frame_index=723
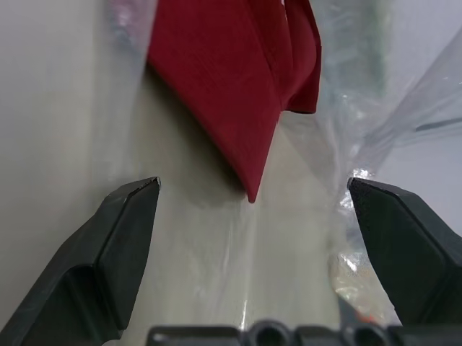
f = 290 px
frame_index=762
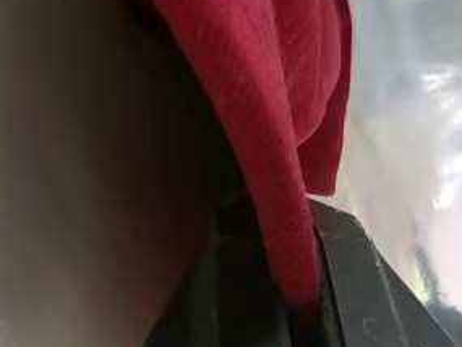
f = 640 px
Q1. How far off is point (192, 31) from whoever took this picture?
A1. 6.1 cm

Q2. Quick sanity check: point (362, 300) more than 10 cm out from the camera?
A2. No

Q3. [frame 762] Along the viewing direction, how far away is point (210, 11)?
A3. 6.0 cm

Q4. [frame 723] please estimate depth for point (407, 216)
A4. 7.1 cm

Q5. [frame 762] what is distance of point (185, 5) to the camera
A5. 6.0 cm

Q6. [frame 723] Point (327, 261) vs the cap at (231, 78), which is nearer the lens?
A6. The cap at (231, 78)

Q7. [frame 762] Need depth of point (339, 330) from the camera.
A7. 6.6 cm

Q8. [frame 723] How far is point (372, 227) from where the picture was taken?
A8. 8.7 cm

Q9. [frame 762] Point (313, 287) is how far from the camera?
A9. 7.0 cm

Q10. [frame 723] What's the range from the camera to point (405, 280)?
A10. 7.1 cm

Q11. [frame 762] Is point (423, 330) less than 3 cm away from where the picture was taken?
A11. No

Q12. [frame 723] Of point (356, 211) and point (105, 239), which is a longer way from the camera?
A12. Point (356, 211)

